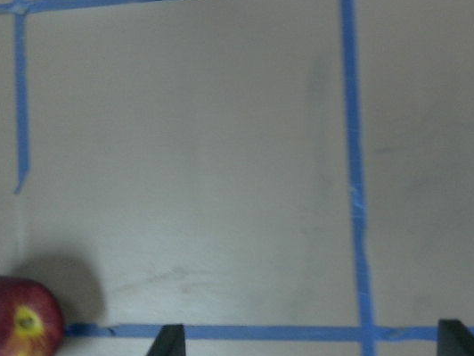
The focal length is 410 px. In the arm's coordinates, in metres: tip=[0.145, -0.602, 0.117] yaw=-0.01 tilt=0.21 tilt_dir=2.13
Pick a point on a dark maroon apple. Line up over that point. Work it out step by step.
Dark maroon apple: pixel (28, 324)
Spot straight below the gripper: (318, 281)
Error right in the picture ≈ -0.192 m
Error up in the picture ≈ -0.024 m
Picture right, in the arm's axes = (cos(yaw), sin(yaw)) = (cos(-0.01), sin(-0.01)) = (1.000, -0.010)
Picture up, in the arm's axes = (-sin(yaw), cos(yaw)) = (0.010, 1.000)
Move = error right × picture right + error up × picture up = -0.192 × (1.000, -0.010) + (-0.024) × (0.010, 1.000) = (-0.192, -0.022) m
Target = tip + move = (0.145, -0.602) + (-0.192, -0.022) = (-0.047, -0.624) m
Distance to move = √((-0.192)² + (-0.022)²) = 0.193 m
Lined up before moving (within 0.02 m)? 0.193 ≥ 0.02, so no
